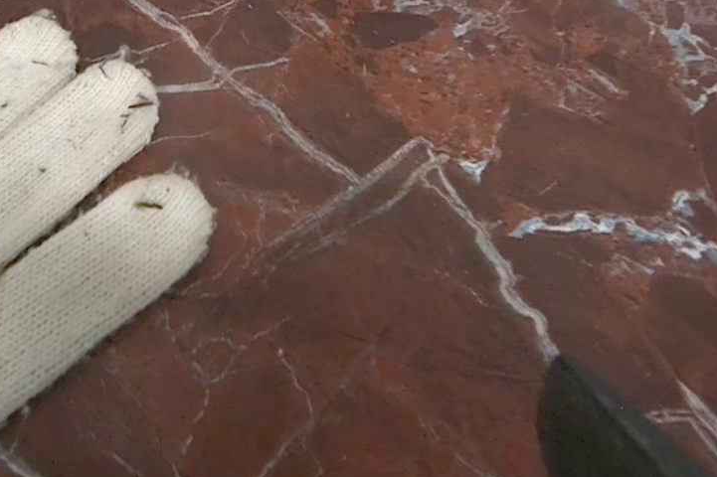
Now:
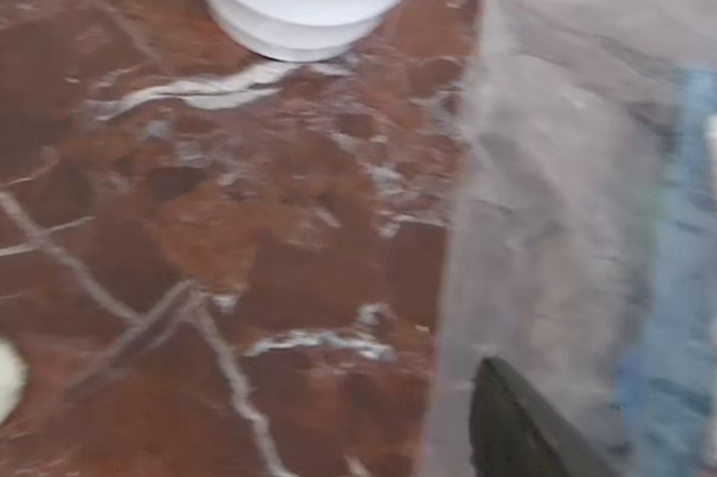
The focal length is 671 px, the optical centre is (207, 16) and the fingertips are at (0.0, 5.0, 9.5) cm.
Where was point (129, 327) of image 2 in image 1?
[345, 185]
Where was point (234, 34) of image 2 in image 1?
out of view
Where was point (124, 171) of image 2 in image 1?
[327, 13]
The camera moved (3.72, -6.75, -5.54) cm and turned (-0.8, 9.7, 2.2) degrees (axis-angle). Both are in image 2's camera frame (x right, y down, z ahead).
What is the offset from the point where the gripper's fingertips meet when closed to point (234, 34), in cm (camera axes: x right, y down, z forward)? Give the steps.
Same point in image 1: out of view, so can't triangulate
Estimated depth: about 32.4 cm
Right of the camera = (x - centre x) * depth / focal length = (234 - 207) * 32.4 / 671 = 1.3 cm
Down from the camera = (y - centre y) * depth / focal length = (34 - 16) * 32.4 / 671 = 0.9 cm
From the fingertips = (right, down, depth) - fingertips = (1.3, 0.9, 32.4) - (0.0, 5.0, 9.5) = (1.3, -4.1, 22.9) cm
If I closed now, would that point be between the fingertips? no
